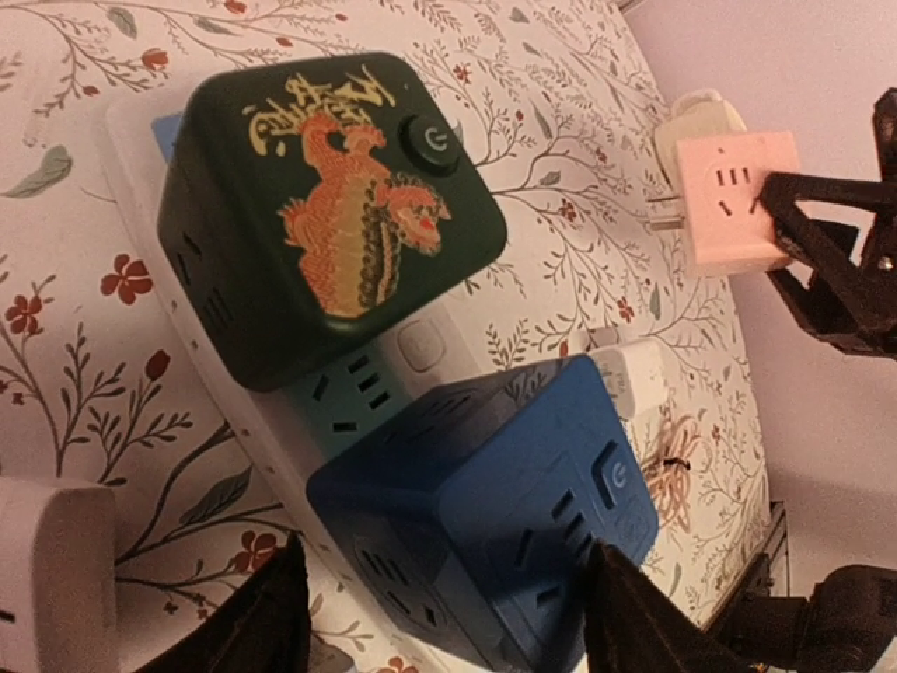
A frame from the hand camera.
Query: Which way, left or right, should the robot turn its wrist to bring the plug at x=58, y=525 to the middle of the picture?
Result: left
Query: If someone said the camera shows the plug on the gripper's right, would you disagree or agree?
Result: disagree
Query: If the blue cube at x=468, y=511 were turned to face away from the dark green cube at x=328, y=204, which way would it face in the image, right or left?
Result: right
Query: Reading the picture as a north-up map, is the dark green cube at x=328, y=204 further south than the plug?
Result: no
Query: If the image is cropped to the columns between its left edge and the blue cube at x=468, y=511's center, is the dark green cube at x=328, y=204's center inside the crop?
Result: yes
